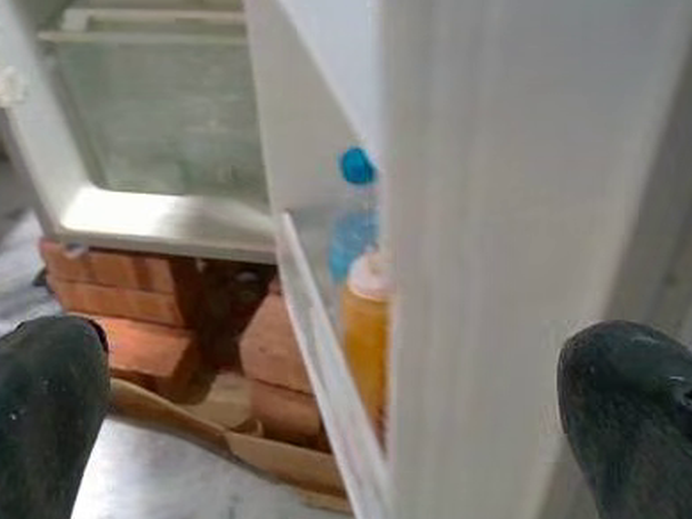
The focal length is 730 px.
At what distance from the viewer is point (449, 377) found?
334 millimetres

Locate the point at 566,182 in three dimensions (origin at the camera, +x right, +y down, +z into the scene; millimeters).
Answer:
(80, -28, 275)

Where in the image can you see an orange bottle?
(365, 331)

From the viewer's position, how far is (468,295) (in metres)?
0.306

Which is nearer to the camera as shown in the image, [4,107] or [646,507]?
[646,507]

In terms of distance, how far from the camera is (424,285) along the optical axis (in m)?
0.301

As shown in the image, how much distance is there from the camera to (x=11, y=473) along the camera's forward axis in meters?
0.065

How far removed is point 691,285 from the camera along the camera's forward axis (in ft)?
0.949

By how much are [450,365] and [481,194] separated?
3.49 inches

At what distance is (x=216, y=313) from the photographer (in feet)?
3.386

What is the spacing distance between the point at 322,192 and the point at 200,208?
12.35 inches

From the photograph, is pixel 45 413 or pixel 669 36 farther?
pixel 669 36

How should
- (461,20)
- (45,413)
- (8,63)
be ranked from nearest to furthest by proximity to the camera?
(45,413) → (461,20) → (8,63)

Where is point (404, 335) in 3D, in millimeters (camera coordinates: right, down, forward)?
(25, 33, 317)

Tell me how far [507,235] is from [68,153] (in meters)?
0.738

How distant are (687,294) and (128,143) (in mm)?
744

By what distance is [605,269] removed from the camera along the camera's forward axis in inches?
11.73

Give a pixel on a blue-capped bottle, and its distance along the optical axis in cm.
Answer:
[351,212], 62.5 cm

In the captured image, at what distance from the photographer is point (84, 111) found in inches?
34.55
